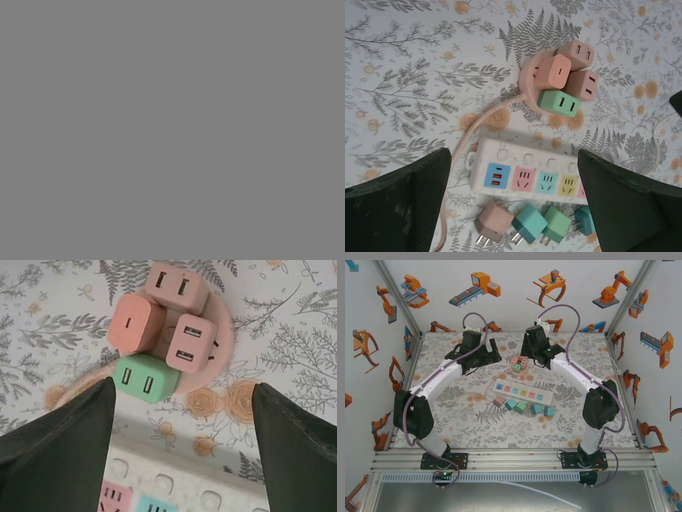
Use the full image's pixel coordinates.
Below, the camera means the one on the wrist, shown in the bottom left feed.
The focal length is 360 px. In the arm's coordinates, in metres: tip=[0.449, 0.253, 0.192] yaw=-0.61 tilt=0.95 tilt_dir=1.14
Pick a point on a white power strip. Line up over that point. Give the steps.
White power strip: at (186, 500)
Where the gripper would land: (236, 376)
Gap right in the image ≈ -0.039 m
Gap up in the image ≈ -0.103 m
Image right, in the arm's axes = (cos(yaw), sin(yaw)) = (cos(-0.61), sin(-0.61)) = (0.820, -0.573)
Image up, in the arm's axes = (-sin(yaw), cos(yaw)) = (0.573, 0.820)
Move = gap right · image right + gap up · image up = -0.039 · (0.820, -0.573) + (-0.103) · (0.573, 0.820) = (-0.091, -0.062) m
Target = tip + move = (0.449, 0.253) + (-0.091, -0.062) = (0.358, 0.191) m
Length of the move = √((-0.091)² + (-0.062)²) = 0.110 m
Lined up before moving (within 0.02 m)? 0.110 ≥ 0.02, so no
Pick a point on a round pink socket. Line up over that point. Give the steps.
Round pink socket: at (220, 345)
Where the gripper would land: (236, 376)
Gap right in the image ≈ -0.010 m
Gap up in the image ≈ 0.026 m
Image right, in the arm's axes = (cos(yaw), sin(yaw)) = (cos(-0.61), sin(-0.61)) = (0.820, -0.573)
Image up, in the arm's axes = (-sin(yaw), cos(yaw)) = (0.573, 0.820)
Move = gap right · image right + gap up · image up = -0.010 · (0.820, -0.573) + 0.026 · (0.573, 0.820) = (0.007, 0.027) m
Target = tip + move = (0.449, 0.253) + (0.007, 0.027) = (0.456, 0.280) m
Length of the move = √(0.007² + 0.027²) = 0.028 m
Lined up before moving (within 0.02 m)? 0.028 ≥ 0.02, so no
